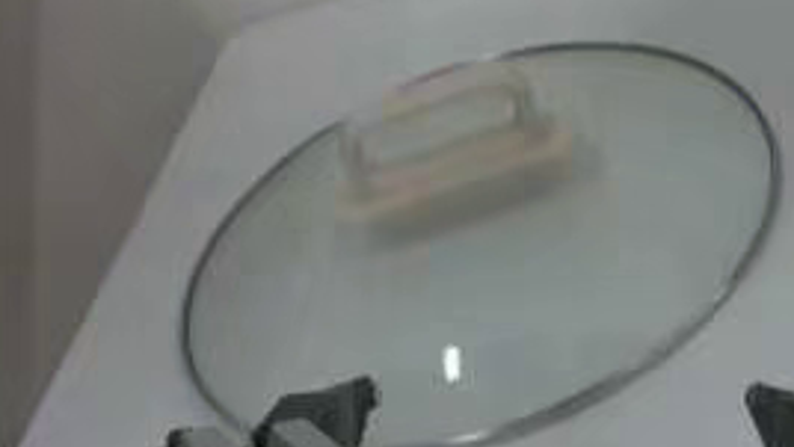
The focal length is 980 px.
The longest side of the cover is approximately 0.27 m.
